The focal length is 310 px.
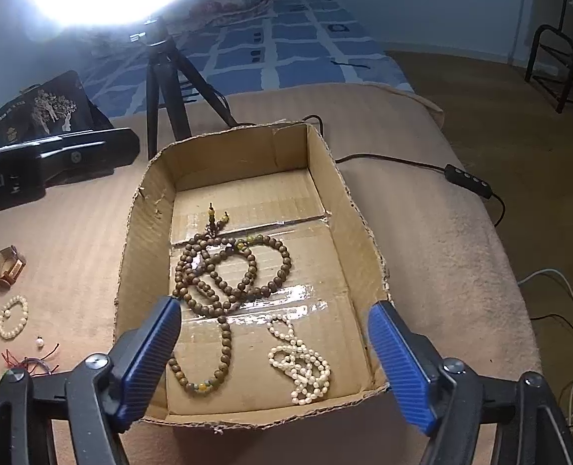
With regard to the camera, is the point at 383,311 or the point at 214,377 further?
the point at 214,377

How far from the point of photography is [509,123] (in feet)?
3.13

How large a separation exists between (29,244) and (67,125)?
0.585ft

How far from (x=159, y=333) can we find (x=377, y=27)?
1.73 meters

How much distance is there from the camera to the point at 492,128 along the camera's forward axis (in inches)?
36.93

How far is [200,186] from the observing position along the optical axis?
13.45 inches

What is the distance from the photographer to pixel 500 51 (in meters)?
1.30

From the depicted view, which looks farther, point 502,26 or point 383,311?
point 502,26

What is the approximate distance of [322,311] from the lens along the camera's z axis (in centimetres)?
23.9

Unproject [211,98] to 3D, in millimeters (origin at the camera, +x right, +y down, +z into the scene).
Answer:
(-97, -175, 368)

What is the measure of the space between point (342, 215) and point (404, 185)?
0.12 meters

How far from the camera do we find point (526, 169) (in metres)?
0.79

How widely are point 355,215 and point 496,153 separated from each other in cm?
94.6

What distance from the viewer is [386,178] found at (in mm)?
334

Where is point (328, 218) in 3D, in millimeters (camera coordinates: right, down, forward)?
(40, -13, 290)

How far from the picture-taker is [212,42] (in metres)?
0.75

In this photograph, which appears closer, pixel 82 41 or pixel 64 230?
pixel 64 230

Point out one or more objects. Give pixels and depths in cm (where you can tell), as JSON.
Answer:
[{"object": "black tripod", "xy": [164, 90], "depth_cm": 29.0}, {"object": "open cardboard box", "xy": [141, 241], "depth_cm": 24.7}, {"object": "long brown wooden bead necklace", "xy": [229, 276]}, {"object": "white bead bracelet", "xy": [13, 315]}, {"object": "white pearl necklace", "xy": [302, 366]}, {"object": "red-string bangle", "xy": [33, 363]}]
